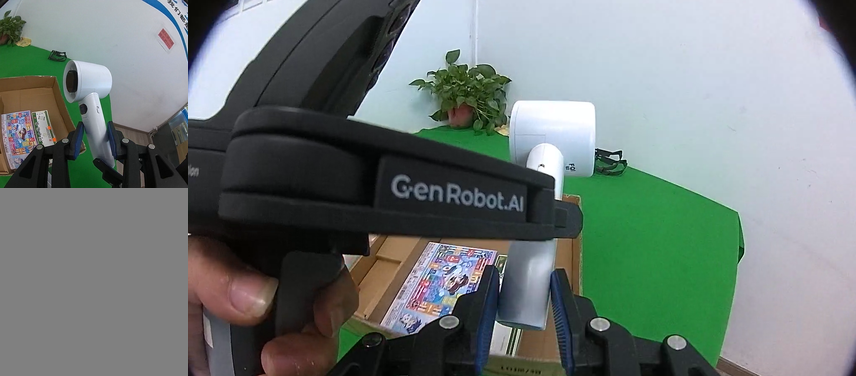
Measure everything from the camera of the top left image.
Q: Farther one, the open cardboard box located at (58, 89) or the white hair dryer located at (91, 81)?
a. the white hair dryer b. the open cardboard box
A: b. the open cardboard box
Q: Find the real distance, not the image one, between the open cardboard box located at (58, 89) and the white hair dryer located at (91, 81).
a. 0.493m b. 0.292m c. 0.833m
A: b. 0.292m
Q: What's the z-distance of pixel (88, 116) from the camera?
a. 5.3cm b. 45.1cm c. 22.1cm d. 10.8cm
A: d. 10.8cm
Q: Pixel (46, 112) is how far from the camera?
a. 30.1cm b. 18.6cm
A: a. 30.1cm
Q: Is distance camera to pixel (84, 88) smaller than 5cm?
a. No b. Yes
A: a. No
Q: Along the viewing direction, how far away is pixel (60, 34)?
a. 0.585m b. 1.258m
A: a. 0.585m
